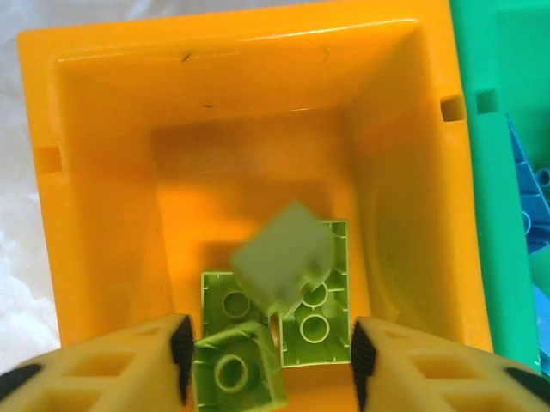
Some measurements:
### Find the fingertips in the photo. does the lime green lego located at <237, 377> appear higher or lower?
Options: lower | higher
lower

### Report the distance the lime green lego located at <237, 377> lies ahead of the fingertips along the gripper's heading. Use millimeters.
23 mm

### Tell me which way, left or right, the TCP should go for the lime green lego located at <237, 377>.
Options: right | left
left

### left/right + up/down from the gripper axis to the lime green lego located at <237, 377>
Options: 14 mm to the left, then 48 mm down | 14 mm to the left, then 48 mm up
14 mm to the left, then 48 mm down

